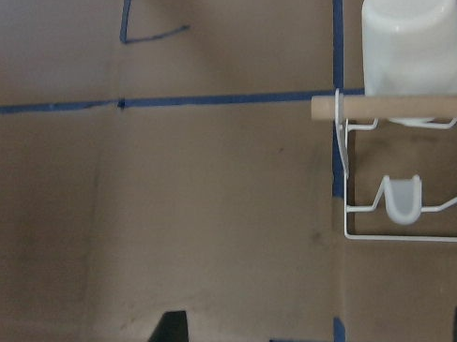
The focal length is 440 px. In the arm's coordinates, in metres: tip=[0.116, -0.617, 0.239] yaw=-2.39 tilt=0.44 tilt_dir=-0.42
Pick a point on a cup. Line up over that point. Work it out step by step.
Cup: pixel (412, 40)
Where the gripper would land: (351, 303)
Offset right in the picture ≈ 0.055 m
Offset up in the picture ≈ 0.155 m
Picture right, in the arm's axes = (cos(yaw), sin(yaw)) = (cos(-2.39), sin(-2.39)) = (-0.731, -0.683)
Picture up, in the arm's axes = (-sin(yaw), cos(yaw)) = (0.683, -0.731)
Move = offset right × picture right + offset up × picture up = 0.055 × (-0.731, -0.683) + 0.155 × (0.683, -0.731) = (0.066, -0.151) m
New position = tip + move = (0.116, -0.617) + (0.066, -0.151) = (0.182, -0.768) m
Distance to move = √(0.066² + (-0.151)²) = 0.165 m
Lined up before moving (within 0.02 m)? 0.165 ≥ 0.02, so no
